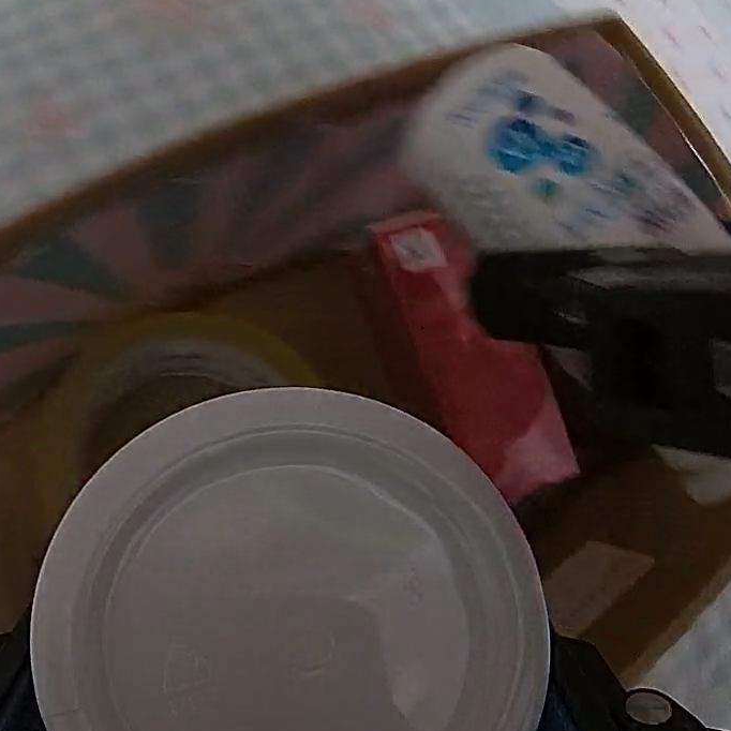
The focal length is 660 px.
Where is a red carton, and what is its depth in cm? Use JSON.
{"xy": [487, 392], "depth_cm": 21.2}
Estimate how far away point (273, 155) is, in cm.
17.3
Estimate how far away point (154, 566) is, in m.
0.09
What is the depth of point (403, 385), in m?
0.23
